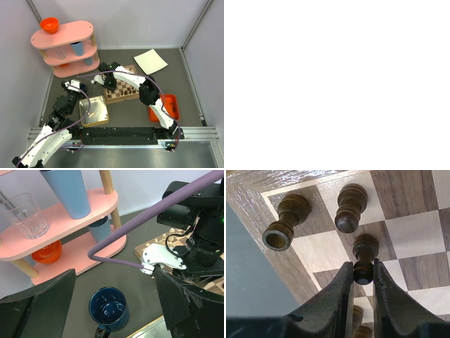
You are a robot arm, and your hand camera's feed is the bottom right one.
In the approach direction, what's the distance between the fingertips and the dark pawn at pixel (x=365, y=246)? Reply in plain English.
Roughly 0.4 inches.
